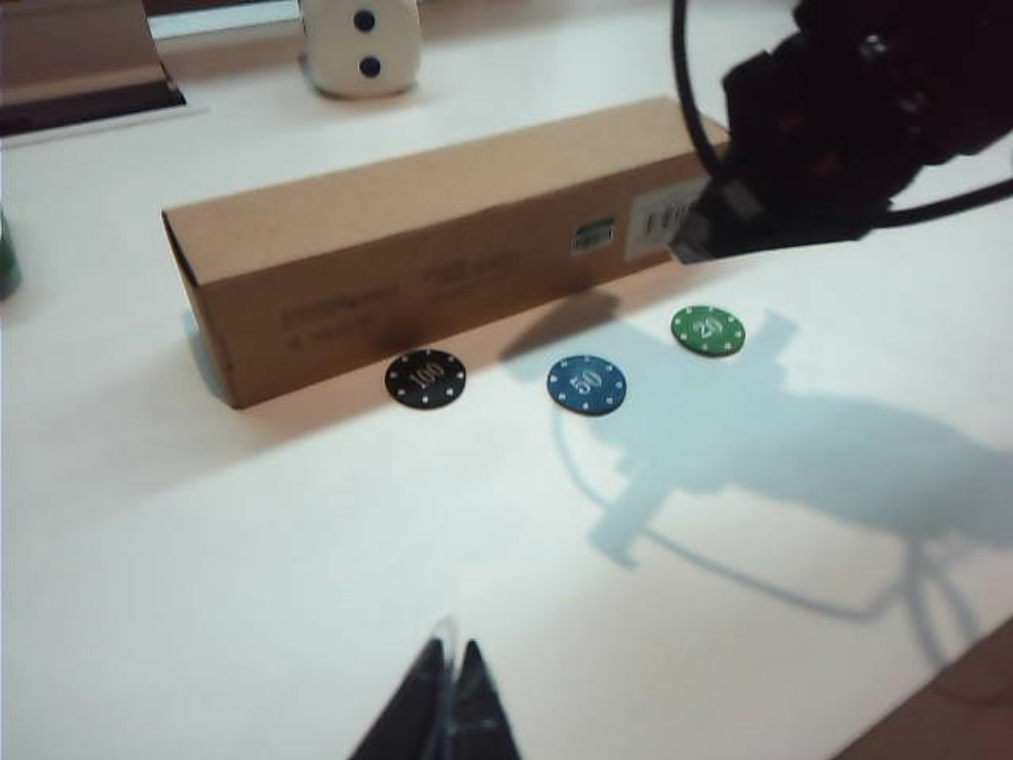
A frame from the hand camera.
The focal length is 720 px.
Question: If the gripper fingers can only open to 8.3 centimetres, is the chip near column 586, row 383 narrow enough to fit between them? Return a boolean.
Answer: true

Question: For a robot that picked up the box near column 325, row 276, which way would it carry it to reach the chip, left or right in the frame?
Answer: right

